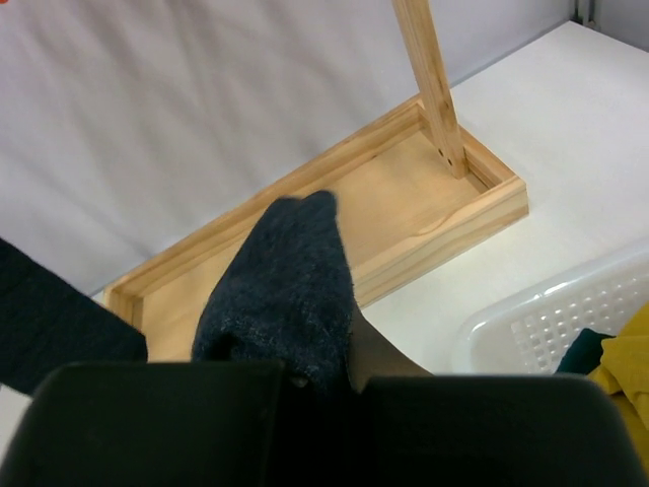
<question>In this photo, does the point at (624,202) lie less than 20 inches from the point the shot was taken from?
A. Yes
B. No</question>
<answer>A.</answer>
<question>depth of the point at (627,250)
A. 10.5 inches
B. 2.5 inches
C. 5.1 inches</question>
<answer>A.</answer>
<question>The point at (292,279) or the point at (303,44): which one is nearer the camera?
A. the point at (303,44)
B. the point at (292,279)</question>
<answer>B.</answer>
<question>What's the distance between the point at (627,250) and the point at (45,174)?
A. 27.9 inches
B. 13.6 inches
C. 118.1 inches
D. 57.4 inches</question>
<answer>A.</answer>
<question>What's the distance to the point at (538,344) from the camera position?
A. 11.6 inches
B. 5.4 inches
C. 2.5 inches
D. 24.7 inches</question>
<answer>A.</answer>
<question>Which is the more faraway one, the point at (77,48) or the point at (45,174)?
A. the point at (77,48)
B. the point at (45,174)</question>
<answer>B.</answer>
